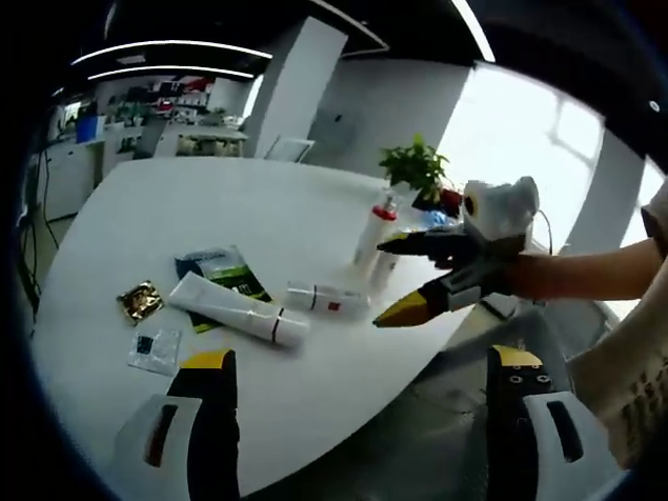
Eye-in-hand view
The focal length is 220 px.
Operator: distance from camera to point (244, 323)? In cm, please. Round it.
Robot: Depth: 23 cm.
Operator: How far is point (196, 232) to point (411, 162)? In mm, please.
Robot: 991 mm or so.
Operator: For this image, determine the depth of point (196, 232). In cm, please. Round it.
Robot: The depth is 37 cm.
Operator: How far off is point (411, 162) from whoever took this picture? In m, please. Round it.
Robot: It's 1.00 m away.
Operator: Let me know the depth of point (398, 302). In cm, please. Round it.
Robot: Looks like 19 cm.
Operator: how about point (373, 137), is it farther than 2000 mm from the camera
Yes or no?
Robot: yes
